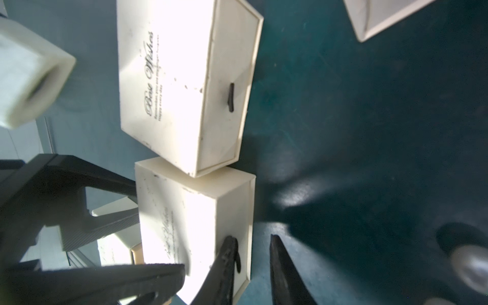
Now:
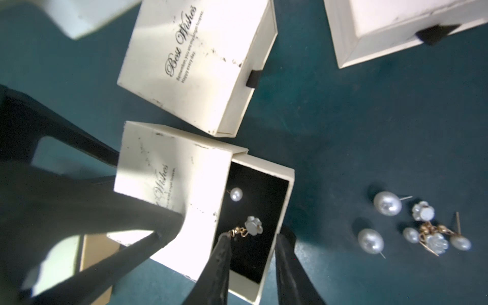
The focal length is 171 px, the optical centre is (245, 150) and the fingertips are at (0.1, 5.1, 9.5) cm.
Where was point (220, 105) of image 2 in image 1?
[193, 144]
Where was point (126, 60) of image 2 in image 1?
[120, 106]
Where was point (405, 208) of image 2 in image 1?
out of view
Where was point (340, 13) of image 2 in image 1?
out of view
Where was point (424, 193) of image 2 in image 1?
out of view
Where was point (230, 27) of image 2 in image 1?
[185, 43]
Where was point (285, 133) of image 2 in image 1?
[294, 152]
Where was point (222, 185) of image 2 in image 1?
[211, 234]
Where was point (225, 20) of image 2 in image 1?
[179, 36]
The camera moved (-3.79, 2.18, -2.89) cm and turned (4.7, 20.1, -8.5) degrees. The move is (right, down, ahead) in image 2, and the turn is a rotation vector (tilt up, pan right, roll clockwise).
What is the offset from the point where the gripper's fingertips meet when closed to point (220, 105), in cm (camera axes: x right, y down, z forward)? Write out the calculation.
Same point in image 1: (193, 144)
Lens distortion: small
Without the rotation = (193, 144) rotated by (-4.7, -20.1, 8.5) degrees = (117, 144)
Parallax in x = 117 - 220 = -103 px
Pixels from centre = 117 - 245 = -128 px
Depth = (focal length × move right - pixels from centre × move ahead) / parallax = (171 × (-3.79) - (-128) × (-2.89)) / (-103) = (-648.09 - 369.92) / (-103) = -1018.01 / (-103) = 9.9 cm
Right of the camera ≈ -1.4 cm
Down from the camera ≈ -2.4 cm
From the fingertips = (right, down, depth) - fingertips = (-1.4, -2.4, 9.9) - (0.1, 5.1, 9.5) = (-1.5, -7.5, 0.4) cm
Between the fingers? no
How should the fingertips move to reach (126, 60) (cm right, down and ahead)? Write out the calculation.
Same point in image 1: (120, 106)
Lens distortion: small
Without the rotation = (120, 106) rotated by (-4.7, -20.1, 8.5) degrees = (8, 75)
Parallax in x = 8 - 126 = -118 px
Pixels from centre = 8 - 245 = -237 px
Depth = (focal length × move right - pixels from centre × move ahead) / parallax = (171 × (-3.79) - (-237) × (-2.89)) / (-118) = (-648.09 - 684.93) / (-118) = -1333.02 / (-118) = 11.3 cm
Right of the camera ≈ -7.9 cm
Down from the camera ≈ -5.5 cm
From the fingertips = (right, down, depth) - fingertips = (-7.9, -5.5, 11.3) - (0.1, 5.1, 9.5) = (-8.0, -10.6, 1.8) cm
Between the fingers? no
